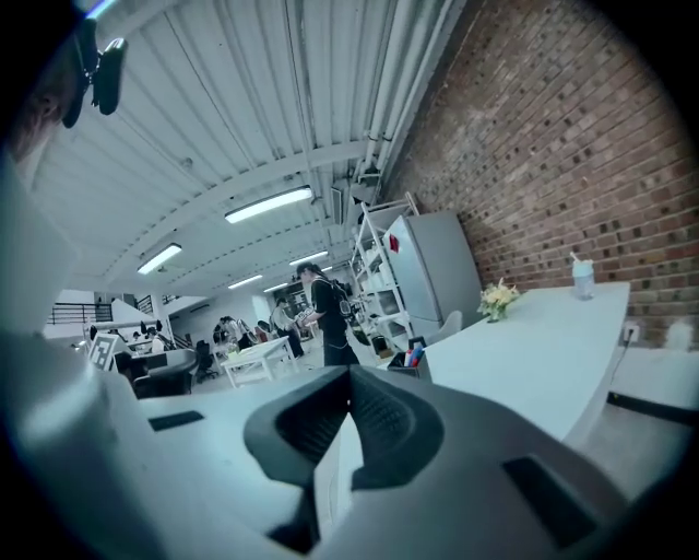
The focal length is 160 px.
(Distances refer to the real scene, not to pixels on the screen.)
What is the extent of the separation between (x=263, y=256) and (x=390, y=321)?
377.4 cm

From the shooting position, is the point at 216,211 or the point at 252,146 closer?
the point at 252,146

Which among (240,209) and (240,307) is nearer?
(240,209)

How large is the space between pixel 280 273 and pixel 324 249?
55.81 inches

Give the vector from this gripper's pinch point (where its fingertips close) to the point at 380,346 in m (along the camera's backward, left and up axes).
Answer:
(-2.428, -0.499, -0.987)

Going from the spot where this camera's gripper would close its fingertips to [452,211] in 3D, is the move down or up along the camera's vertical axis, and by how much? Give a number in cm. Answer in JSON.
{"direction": "up", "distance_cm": 66.4}

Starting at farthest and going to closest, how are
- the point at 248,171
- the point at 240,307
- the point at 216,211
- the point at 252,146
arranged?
the point at 240,307 > the point at 216,211 > the point at 248,171 > the point at 252,146

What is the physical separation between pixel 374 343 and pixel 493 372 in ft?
7.691

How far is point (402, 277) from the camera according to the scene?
4.929 ft

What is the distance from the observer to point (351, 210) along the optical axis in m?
3.043

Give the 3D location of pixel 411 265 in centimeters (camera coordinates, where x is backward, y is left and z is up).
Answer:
(-127.0, -48.9, 13.1)

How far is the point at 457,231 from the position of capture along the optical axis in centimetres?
122.0

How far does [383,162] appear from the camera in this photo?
69.41 inches

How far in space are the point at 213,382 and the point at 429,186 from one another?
580.7 cm

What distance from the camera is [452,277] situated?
3.829ft

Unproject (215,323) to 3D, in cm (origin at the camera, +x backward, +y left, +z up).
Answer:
(-407.2, 403.0, -124.7)

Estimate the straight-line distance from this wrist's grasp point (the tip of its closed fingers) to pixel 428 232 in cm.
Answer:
131.8

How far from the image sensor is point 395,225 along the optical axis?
4.228ft

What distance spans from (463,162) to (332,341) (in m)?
1.955

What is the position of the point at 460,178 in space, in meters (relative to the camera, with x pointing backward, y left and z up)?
(-1.100, -0.925, 0.862)

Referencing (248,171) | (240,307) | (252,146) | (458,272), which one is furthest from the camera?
(240,307)

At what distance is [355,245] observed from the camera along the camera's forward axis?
346.2 cm

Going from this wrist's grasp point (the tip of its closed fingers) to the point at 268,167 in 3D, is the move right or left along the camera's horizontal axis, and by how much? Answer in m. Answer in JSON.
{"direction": "left", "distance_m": 1.004}

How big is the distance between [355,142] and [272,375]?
9.638 feet

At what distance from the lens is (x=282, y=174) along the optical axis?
1717mm

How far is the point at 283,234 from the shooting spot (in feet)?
11.707

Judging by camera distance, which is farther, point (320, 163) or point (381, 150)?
point (320, 163)
